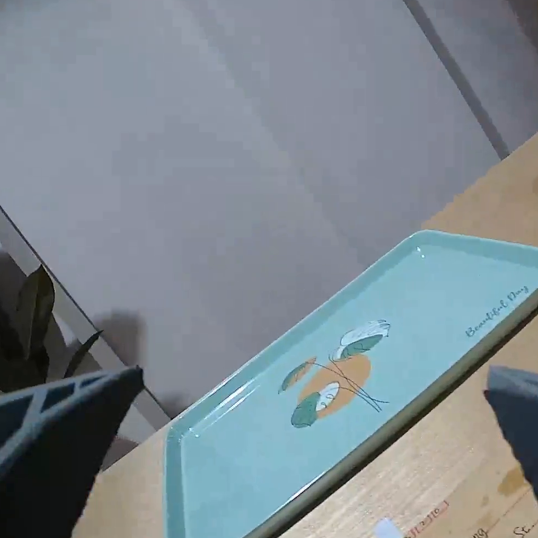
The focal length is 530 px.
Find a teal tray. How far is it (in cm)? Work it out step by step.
Pixel: (284, 430)
Endpoints: (165, 525), (520, 244)
Span in pixels = √((520 - 165)² + (525 - 244)²) = 453 px
Real span ≈ 34.7 cm
Distance = focal length × real span / span in pixels = 530 × 34.7 / 453 = 40.6 cm
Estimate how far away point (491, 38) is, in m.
1.845
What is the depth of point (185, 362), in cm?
162.6
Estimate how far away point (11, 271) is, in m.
1.296
